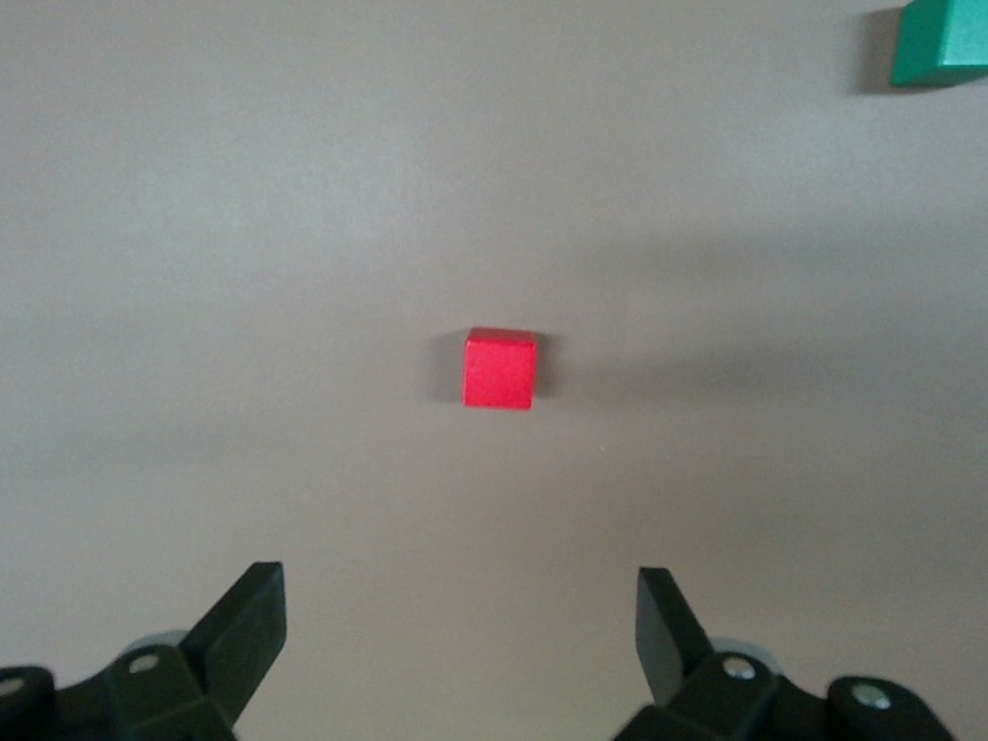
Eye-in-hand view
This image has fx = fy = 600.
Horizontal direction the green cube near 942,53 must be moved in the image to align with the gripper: left.
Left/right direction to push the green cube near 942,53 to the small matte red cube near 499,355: left.
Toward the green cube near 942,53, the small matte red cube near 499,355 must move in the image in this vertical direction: up.
